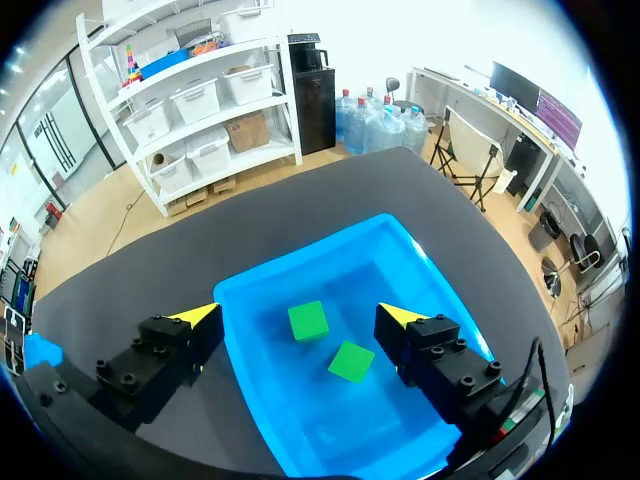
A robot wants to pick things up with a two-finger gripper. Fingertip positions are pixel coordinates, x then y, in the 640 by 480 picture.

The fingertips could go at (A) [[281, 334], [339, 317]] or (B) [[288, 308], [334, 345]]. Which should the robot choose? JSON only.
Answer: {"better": "A", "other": "blocked"}

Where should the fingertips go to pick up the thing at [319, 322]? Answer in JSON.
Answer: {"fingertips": [[283, 331], [336, 317]]}

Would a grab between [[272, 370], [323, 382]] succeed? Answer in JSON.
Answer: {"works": false, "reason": "misses"}

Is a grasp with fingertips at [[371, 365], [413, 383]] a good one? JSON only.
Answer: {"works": false, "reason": "finger_hits_object"}

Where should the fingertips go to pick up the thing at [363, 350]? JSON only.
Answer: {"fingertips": [[324, 350], [373, 372]]}

